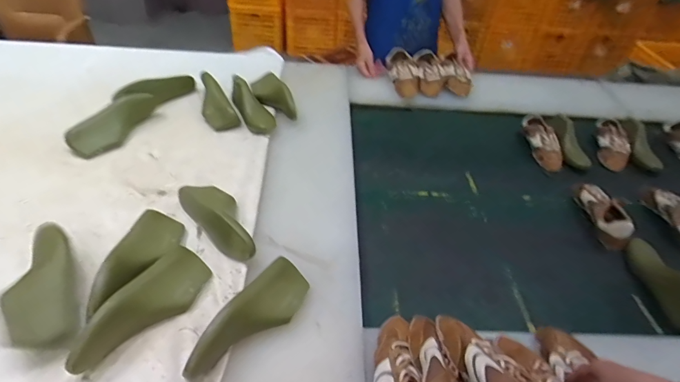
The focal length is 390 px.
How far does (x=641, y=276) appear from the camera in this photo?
0.933m

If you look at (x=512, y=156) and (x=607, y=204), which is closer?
(x=607, y=204)

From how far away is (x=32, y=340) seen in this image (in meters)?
0.596

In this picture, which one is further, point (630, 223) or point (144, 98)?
point (144, 98)

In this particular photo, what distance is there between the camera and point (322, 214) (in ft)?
3.078

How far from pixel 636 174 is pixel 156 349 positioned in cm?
140.7

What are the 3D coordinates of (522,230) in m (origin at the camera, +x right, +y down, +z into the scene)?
(0.479, 0.104, 1.017)

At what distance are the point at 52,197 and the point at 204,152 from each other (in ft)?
1.156

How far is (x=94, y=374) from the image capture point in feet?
2.026

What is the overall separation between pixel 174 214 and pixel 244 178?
0.612 feet

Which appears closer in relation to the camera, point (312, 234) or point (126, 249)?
point (126, 249)

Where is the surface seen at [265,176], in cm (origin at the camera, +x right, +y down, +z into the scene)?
(-19.1, -3.8, 99.1)

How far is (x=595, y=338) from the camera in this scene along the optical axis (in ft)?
2.409

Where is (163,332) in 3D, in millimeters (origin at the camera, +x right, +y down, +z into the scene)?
(-303, 242, 663)

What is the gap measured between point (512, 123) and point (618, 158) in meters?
0.346

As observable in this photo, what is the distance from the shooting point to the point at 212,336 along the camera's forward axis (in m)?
0.601

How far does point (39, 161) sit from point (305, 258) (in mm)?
744

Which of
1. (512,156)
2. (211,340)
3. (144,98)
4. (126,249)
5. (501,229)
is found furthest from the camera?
(512,156)

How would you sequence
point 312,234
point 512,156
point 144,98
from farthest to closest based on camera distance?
point 512,156
point 144,98
point 312,234

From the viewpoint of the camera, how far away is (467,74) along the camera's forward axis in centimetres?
151.1

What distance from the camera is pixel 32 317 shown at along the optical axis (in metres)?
0.607

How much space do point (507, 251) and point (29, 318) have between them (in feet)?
3.128

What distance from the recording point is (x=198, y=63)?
152.3 centimetres
